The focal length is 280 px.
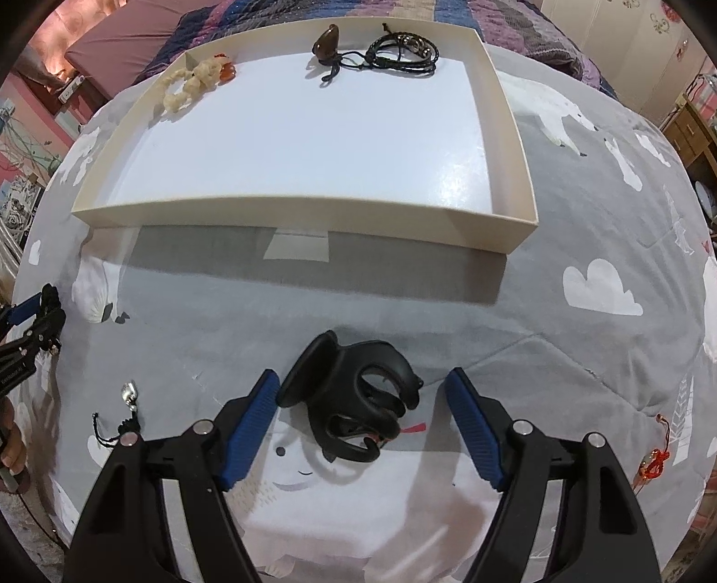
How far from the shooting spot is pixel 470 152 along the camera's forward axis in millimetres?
155

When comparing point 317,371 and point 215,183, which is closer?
point 317,371

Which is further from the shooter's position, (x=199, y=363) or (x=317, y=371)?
(x=199, y=363)

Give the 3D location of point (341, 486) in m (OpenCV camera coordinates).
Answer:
(-0.008, 0.092, 0.109)

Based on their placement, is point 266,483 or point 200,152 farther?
point 200,152

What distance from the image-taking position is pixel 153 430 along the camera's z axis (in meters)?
0.119

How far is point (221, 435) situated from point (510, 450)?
89 millimetres

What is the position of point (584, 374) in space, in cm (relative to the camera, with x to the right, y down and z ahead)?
(12.6, 4.6, 11.4)

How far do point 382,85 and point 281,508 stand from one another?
28.8 cm

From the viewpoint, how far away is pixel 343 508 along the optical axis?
106 millimetres

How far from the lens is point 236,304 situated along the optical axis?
13.7 centimetres

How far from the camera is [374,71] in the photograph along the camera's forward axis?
18.5 cm

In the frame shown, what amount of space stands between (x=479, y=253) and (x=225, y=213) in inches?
5.34

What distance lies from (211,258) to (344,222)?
0.265ft

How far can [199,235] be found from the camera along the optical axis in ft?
0.495

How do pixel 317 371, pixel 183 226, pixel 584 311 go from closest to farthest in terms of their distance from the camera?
pixel 317 371 < pixel 584 311 < pixel 183 226

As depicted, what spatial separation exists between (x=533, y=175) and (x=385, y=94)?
0.404 feet

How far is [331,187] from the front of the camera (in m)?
0.152

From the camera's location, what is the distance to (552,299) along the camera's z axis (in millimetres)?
127

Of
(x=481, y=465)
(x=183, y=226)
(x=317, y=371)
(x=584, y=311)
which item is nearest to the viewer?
(x=481, y=465)

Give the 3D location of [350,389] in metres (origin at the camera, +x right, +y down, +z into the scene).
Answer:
(-0.003, 0.034, 0.093)

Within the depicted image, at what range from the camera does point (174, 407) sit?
123mm

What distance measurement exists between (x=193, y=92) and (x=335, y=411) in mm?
295
